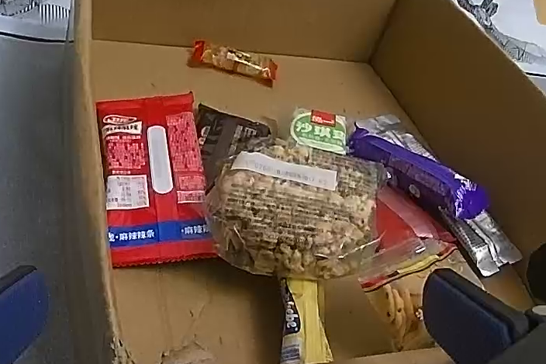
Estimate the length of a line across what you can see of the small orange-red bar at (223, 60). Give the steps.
Physical size ≈ 7.1 cm
Opposite edges: (190, 52), (276, 74)
Size in the image = √((276 - 190)² + (74 - 52)²) = 89 px
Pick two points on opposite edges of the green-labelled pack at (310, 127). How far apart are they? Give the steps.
Physical size ≈ 3.9 cm
Opposite edges: (290, 122), (347, 137)
Size in the image = √((347 - 290)² + (137 - 122)²) = 59 px
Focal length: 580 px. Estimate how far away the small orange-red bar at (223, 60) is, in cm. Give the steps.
Depth = focal length · physical size / size in the image = 580 · 7.1 / 89 = 46.3 cm
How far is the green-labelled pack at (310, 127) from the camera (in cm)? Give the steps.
Depth = focal length · physical size / size in the image = 580 · 3.9 / 59 = 38.3 cm
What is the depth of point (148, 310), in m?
0.273
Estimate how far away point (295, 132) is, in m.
0.379
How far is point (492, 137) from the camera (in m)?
0.389
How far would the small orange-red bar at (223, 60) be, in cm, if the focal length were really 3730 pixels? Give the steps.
Depth = focal length · physical size / size in the image = 3730 · 7.1 / 89 = 297.6 cm
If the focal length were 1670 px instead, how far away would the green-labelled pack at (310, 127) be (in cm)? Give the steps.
Depth = focal length · physical size / size in the image = 1670 · 3.9 / 59 = 110.4 cm
